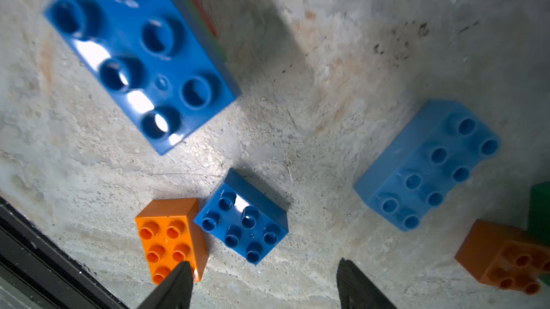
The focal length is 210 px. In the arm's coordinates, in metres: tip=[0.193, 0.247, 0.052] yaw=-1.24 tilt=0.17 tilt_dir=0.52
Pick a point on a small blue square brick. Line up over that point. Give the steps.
Small blue square brick: pixel (242, 224)
Where the gripper would land: (261, 230)
Offset right in the picture ≈ -0.011 m
Offset up in the picture ≈ 0.006 m
Picture right, in the arm's axes = (cos(yaw), sin(yaw)) = (cos(-1.24), sin(-1.24)) = (0.325, -0.946)
Picture up, in the arm's axes = (-sin(yaw), cos(yaw)) = (0.946, 0.325)
Move = offset right · picture right + offset up · picture up = -0.011 · (0.325, -0.946) + 0.006 · (0.946, 0.325) = (0.002, 0.012) m
Target = tip + move = (0.193, 0.247) + (0.002, 0.012) = (0.195, 0.259) m
Length of the move = √(0.002² + 0.012²) = 0.012 m
Lined up to begin with (within 0.02 m)? 0.012 < 0.02, so yes
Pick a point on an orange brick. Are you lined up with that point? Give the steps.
Orange brick: pixel (172, 237)
Where the gripper would land: (261, 230)
Offset right in the picture ≈ -0.052 m
Offset up in the picture ≈ -0.003 m
Picture right, in the arm's axes = (cos(yaw), sin(yaw)) = (cos(-1.24), sin(-1.24)) = (0.325, -0.946)
Picture up, in the arm's axes = (-sin(yaw), cos(yaw)) = (0.946, 0.325)
Move = offset right · picture right + offset up · picture up = -0.052 · (0.325, -0.946) + (-0.003) · (0.946, 0.325) = (-0.020, 0.048) m
Target = tip + move = (0.193, 0.247) + (-0.020, 0.048) = (0.173, 0.295) m
Length of the move = √((-0.020)² + 0.048²) = 0.052 m
Lined up (within 0.02 m)? 0.052 ≥ 0.02, so no
